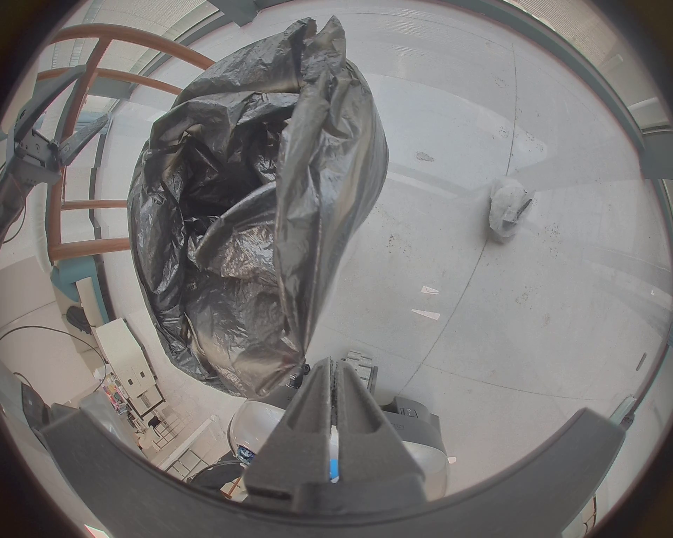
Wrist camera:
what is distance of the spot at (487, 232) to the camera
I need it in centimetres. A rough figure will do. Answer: It's roughly 26 centimetres from the lens.
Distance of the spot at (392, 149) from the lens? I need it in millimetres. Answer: Roughly 272 millimetres from the viewpoint.
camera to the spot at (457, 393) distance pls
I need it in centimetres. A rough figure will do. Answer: Depth: 34 centimetres.
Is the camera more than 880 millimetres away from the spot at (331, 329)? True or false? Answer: False.
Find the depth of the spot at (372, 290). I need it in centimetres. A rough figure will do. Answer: I'd say 35 centimetres.
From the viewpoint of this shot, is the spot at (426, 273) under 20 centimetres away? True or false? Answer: False.
